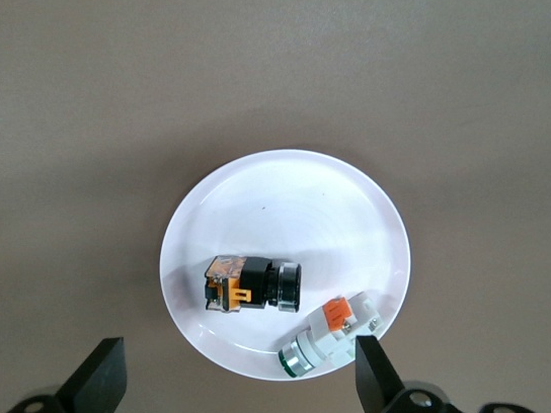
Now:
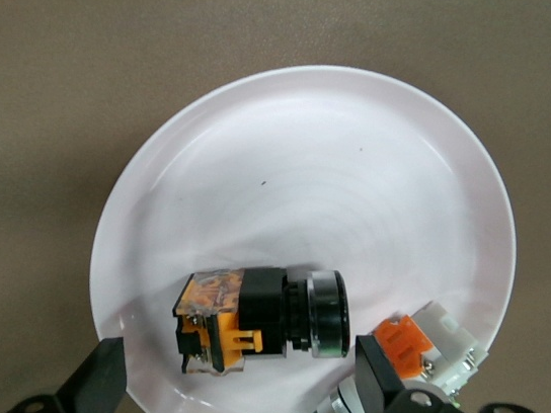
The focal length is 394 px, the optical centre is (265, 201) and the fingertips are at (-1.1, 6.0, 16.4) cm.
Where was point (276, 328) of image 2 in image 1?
[259, 290]
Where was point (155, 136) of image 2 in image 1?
[204, 179]
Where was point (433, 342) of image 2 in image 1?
[353, 313]
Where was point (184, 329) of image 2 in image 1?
[209, 285]
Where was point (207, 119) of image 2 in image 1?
[235, 170]
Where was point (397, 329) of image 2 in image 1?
[336, 304]
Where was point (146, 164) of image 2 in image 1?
[197, 192]
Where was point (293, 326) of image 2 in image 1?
[268, 290]
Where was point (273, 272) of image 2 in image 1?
[264, 260]
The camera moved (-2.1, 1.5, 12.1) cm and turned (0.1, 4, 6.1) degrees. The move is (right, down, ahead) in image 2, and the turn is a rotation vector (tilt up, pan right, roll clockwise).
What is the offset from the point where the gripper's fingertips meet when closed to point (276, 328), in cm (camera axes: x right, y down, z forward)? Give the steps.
Match in image 1: (259, 290)
Lens distortion: small
Corrected for the turn = (259, 290) rotated by (-0.1, -4, -6.1) degrees = (241, 293)
Disparity in x = 241 − 276 = -35 px
Pixels from centre = 241 − 265 = -24 px
Depth = (focal length × move right − pixels from centre × move ahead) / disparity = (394 × (-2.1) − (-24) × 12.1) / (-35) = (-827.4 − (-290.4)) / (-35) = -537 / (-35) = 15.3 cm
Right of the camera = (x − centre x) × depth / focal length = (276 − 265) × 15.3 / 394 = 0.4 cm
Down from the camera = (y − centre y) × depth / focal length = (328 − 201) × 15.3 / 394 = 4.9 cm
From the fingertips = (right, down, depth) − fingertips = (0.4, 4.9, 15.3) − (-1.1, 6.0, 16.4) = (1.5, -1.1, -1.1) cm
Between the fingers? maybe
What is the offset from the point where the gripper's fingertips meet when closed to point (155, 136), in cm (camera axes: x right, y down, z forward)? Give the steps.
Match in image 1: (204, 179)
Lens distortion: small
Corrected for the turn = (204, 179) rotated by (-0.1, -4, -6.1) degrees = (174, 188)
Disparity in y = 188 − 136 = 52 px
Pixels from centre = 188 − 201 = -13 px
Depth = (focal length × move down − pixels from centre × move ahead) / disparity = (394 × 1.5 − (-13) × 12.1) / 52 = (591 − (-157.3)) / 52 = 748.3 / 52 = 14.4 cm
Right of the camera = (x − centre x) × depth / focal length = (155 − 265) × 14.4 / 394 = -4.0 cm
Down from the camera = (y − centre y) × depth / focal length = (136 − 201) × 14.4 / 394 = -2.4 cm
From the fingertips = (right, down, depth) − fingertips = (-4.0, -2.4, 14.4) − (-1.1, 6.0, 16.4) = (-2.9, -8.4, -2.0) cm
Between the fingers? no
